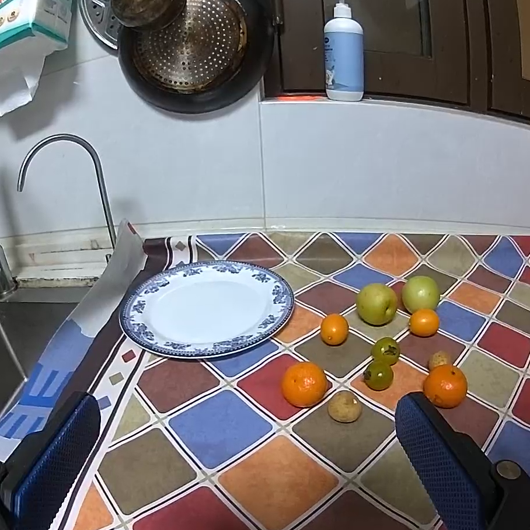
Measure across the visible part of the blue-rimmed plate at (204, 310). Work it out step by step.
Actual span ~ 21.7 cm
Edge pixels: (119, 318), (293, 301)
Span in pixels = sqrt((293 - 119)**2 + (318 - 301)**2) = 175 px
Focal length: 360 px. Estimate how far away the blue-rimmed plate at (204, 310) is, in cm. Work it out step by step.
Distance = focal length * actual span / span in pixels = 360 * 21.7 / 175 = 44.6 cm
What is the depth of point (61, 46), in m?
0.392
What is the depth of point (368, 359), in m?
0.356
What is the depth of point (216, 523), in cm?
21.5
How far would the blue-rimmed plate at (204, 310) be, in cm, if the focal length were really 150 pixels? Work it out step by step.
Distance = focal length * actual span / span in pixels = 150 * 21.7 / 175 = 18.6 cm
